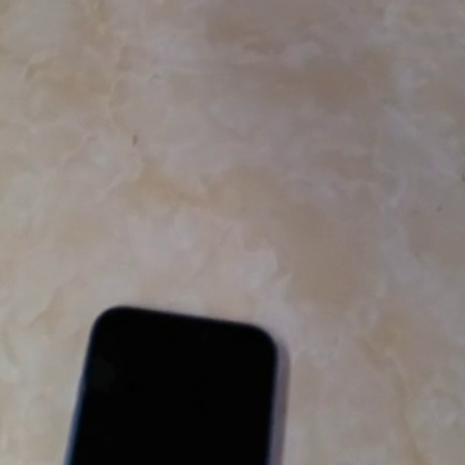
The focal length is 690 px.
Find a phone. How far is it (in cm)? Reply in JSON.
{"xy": [173, 421], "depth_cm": 24.0}
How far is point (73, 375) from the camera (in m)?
0.252
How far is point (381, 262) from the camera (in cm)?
29.6
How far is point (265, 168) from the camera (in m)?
0.314
